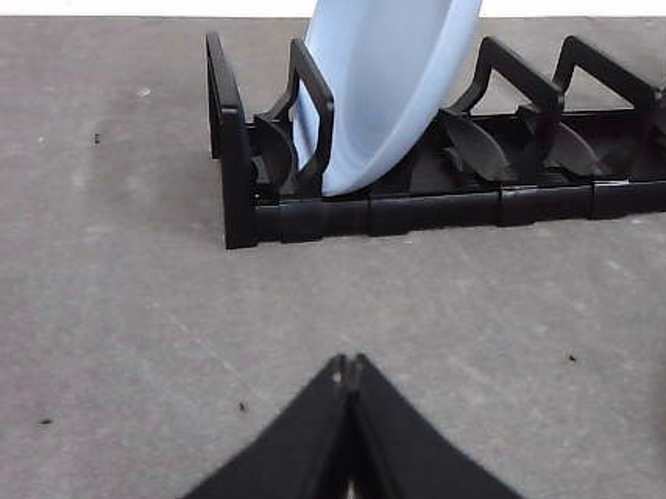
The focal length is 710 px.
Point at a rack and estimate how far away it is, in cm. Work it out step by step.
Location: (543, 162)
Edges: (515, 52), (528, 223)
Size in the image = sqrt((528 - 515)**2 + (223 - 52)**2) = 171 px
Physical size ~ 10.4 cm
Depth = focal length * physical size / size in the image = 710 * 10.4 / 171 = 43.2 cm
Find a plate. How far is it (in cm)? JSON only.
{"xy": [393, 22], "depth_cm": 40.6}
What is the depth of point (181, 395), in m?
0.285
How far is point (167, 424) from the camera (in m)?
0.272
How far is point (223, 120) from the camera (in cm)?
33.5
